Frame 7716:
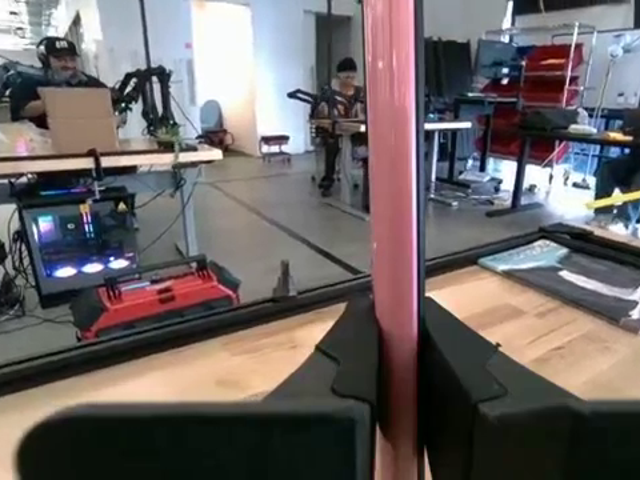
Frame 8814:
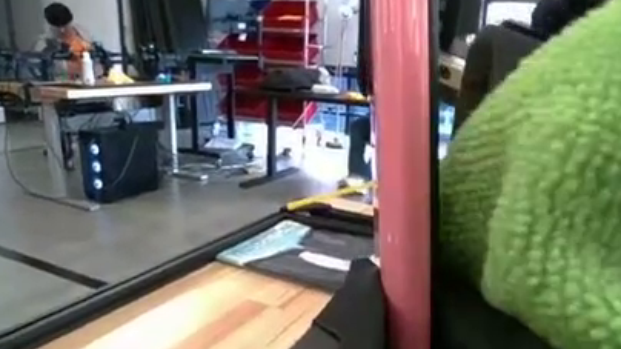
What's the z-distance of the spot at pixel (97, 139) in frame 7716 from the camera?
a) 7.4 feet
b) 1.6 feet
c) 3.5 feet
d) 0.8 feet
a)
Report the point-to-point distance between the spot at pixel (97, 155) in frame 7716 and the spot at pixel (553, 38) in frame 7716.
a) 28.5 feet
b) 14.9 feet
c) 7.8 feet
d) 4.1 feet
b)
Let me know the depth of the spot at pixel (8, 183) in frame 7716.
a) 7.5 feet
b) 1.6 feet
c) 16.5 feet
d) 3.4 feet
a)
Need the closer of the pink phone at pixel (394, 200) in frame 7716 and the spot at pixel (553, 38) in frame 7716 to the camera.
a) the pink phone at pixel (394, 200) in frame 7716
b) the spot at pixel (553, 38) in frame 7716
a)
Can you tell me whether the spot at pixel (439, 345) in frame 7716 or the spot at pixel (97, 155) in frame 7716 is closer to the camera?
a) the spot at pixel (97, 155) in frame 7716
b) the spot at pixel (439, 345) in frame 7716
b)
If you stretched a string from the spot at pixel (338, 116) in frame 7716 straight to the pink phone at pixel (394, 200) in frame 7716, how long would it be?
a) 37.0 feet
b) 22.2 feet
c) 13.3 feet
c)
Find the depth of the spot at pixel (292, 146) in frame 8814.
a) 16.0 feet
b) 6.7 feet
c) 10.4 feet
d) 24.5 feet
a)
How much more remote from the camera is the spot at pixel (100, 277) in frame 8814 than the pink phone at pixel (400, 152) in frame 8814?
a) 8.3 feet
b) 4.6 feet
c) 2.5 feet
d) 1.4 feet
a)
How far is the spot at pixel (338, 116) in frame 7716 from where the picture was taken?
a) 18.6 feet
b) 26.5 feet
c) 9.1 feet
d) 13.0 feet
d)
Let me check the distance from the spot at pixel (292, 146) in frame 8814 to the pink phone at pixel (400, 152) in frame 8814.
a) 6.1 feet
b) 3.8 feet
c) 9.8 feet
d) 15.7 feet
d)
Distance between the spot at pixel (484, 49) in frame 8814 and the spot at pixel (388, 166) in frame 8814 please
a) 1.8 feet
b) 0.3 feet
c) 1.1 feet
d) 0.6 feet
b)
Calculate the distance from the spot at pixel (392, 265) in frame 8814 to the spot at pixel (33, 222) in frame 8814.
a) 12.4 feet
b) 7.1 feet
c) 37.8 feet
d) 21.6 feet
a)
